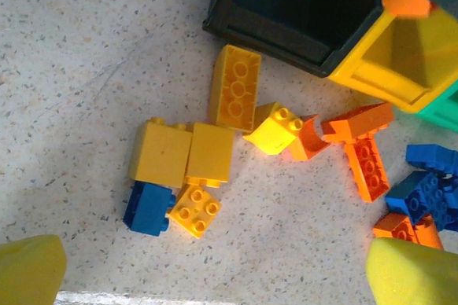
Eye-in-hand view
**Which side border of the image, left or right, has less space between it and the blue brick near (147,208)?**
left

**To slide the blue brick near (147,208) toward the centre of the photo, which side of it should I push, left or right?**
left

